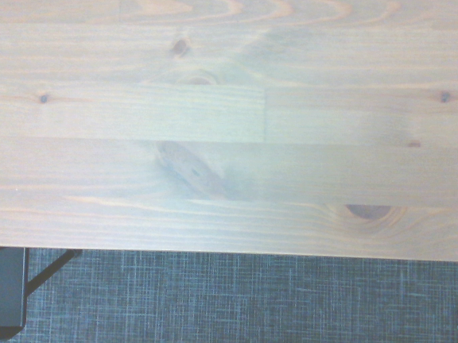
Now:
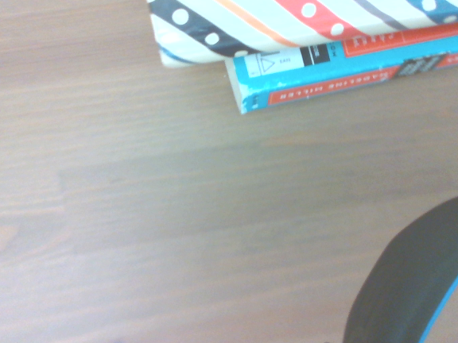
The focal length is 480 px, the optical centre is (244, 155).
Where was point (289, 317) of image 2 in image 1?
out of view
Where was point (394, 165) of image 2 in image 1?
out of view
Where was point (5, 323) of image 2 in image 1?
[383, 61]
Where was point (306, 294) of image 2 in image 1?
out of view
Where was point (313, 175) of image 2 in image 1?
out of view
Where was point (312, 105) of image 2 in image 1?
out of view
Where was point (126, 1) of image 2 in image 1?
out of view
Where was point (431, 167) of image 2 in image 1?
out of view
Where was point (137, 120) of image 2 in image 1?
out of view
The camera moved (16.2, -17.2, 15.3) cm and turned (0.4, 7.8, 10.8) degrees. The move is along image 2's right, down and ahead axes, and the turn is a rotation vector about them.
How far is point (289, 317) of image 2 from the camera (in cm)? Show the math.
Match in image 1: out of view, so can't triangulate
Depth by eye ≈ 25.7 cm
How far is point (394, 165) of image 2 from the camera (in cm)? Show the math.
Match in image 1: out of view, so can't triangulate
Depth by eye ≈ 26.6 cm
